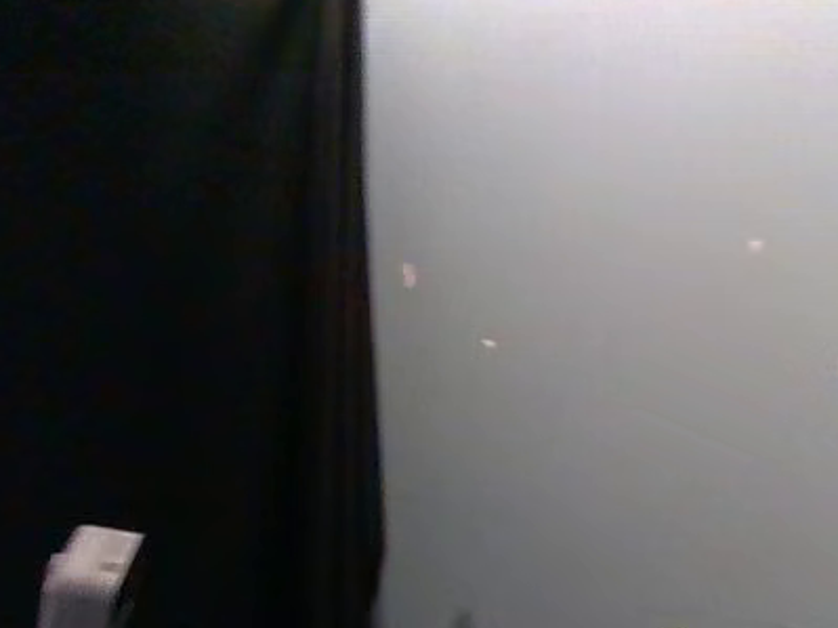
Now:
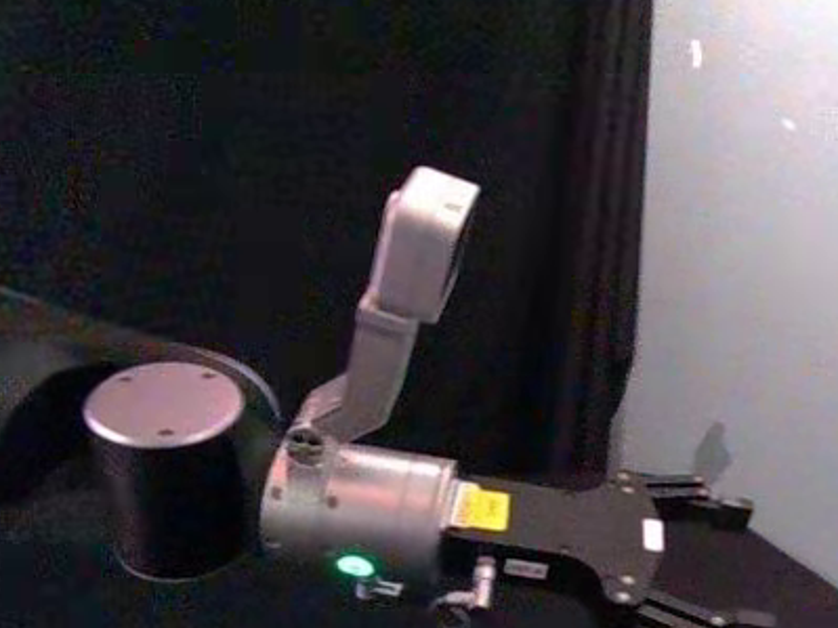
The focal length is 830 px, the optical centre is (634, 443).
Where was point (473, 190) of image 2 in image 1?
[134, 539]
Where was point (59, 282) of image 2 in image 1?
out of view
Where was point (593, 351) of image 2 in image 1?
[344, 548]
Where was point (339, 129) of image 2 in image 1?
[52, 368]
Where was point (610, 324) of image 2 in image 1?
[358, 520]
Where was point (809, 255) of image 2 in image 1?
[519, 457]
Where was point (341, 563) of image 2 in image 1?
out of view
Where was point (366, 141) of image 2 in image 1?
[84, 377]
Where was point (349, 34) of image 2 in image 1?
[58, 278]
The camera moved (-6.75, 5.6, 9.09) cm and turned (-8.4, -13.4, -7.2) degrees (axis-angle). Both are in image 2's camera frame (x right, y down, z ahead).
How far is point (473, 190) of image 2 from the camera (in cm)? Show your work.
In image 1: (134, 539)
Lens distortion: small
Corrected for the turn = (134, 539) rotated by (8.4, 13.4, 7.2) degrees = (370, 368)
Disparity in y = 368 - 190 = 178 px
Pixels from centre = 368 - 443 = -75 px
Depth = (focal length * move down - pixels from centre * move ahead) / disparity = (830 * 5.6 - (-75) * 9.09) / 178 = (4648 - (-681.75)) / 178 = 5329.75 / 178 = 29.9 cm
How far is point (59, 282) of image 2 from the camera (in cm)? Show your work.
In image 1: out of view, so can't triangulate
Depth: about 81.8 cm
